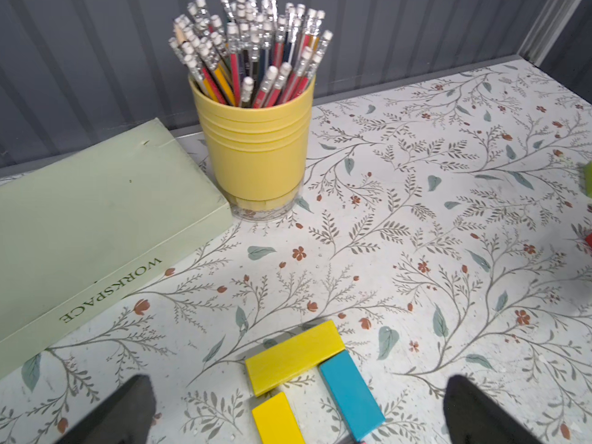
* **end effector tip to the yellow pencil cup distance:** 21.3 cm
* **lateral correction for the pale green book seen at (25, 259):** left
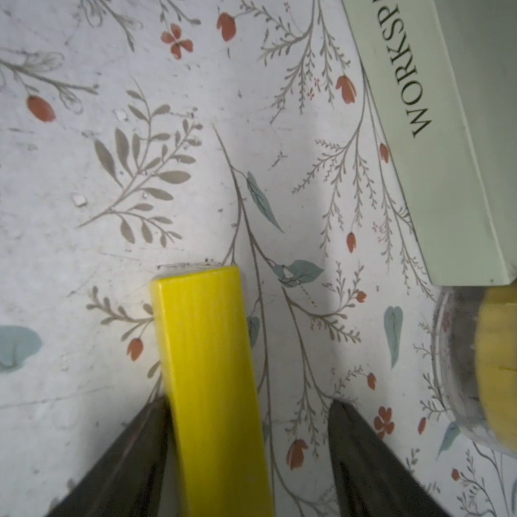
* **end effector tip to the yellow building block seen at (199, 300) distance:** 4.0 cm
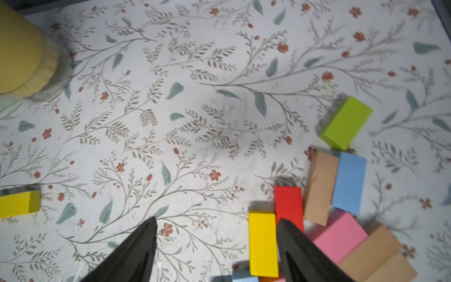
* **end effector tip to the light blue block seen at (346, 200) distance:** 16.5 cm
